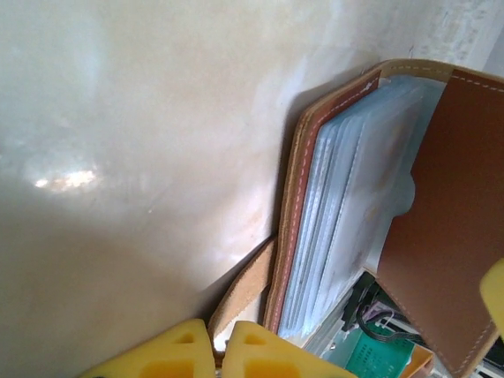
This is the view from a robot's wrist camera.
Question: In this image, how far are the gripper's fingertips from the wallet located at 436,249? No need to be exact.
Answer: Around 0.09 m

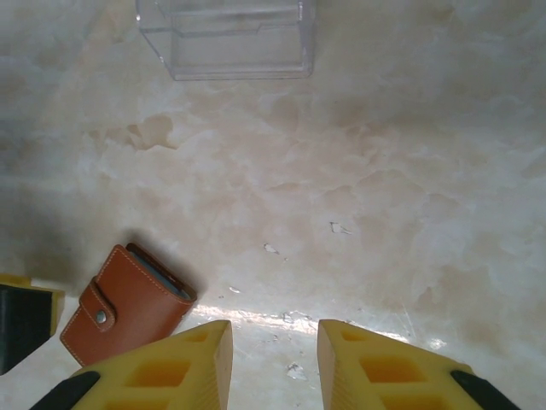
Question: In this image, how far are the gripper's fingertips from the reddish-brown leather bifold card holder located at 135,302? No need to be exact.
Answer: Around 0.19 m

